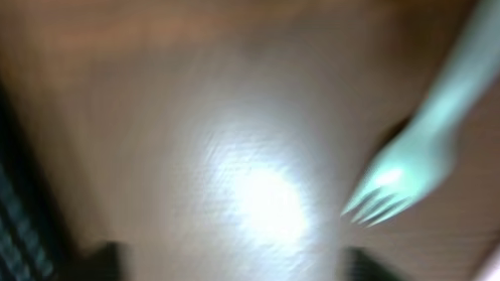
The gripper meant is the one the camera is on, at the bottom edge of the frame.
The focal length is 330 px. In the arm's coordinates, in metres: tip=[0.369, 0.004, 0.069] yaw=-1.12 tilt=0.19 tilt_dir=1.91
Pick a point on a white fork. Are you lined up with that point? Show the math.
White fork: at (410, 166)
Spot straight below the gripper: (262, 154)
Gap right in the picture ≈ 0.071 m
Gap up in the picture ≈ 0.001 m
Picture right, in the arm's axes = (cos(yaw), sin(yaw)) = (cos(-1.12), sin(-1.12)) = (0.436, -0.900)
Picture up, in the arm's axes = (-sin(yaw), cos(yaw)) = (0.900, 0.436)
Move = gap right · picture right + gap up · picture up = 0.071 · (0.436, -0.900) + 0.001 · (0.900, 0.436) = (0.032, -0.063) m
Target = tip + move = (0.369, 0.004) + (0.032, -0.063) = (0.401, -0.059) m
Distance to move = √(0.032² + (-0.063)²) = 0.071 m
Lined up (within 0.02 m)? 0.071 ≥ 0.02, so no
